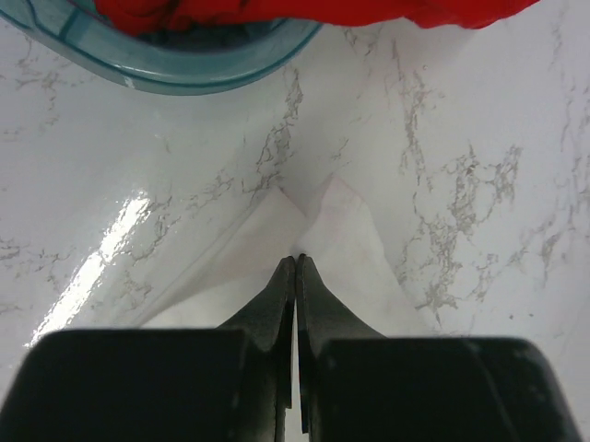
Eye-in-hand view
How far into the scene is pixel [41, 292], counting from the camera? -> Estimated at 21.4 centimetres.
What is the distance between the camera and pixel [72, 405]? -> About 3.0 centimetres.
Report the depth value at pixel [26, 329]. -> Its depth is about 21.3 centimetres.
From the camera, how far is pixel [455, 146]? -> I'd say 28.9 centimetres.
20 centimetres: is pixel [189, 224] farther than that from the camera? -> Yes
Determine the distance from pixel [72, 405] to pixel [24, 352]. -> I get 24.2 centimetres.
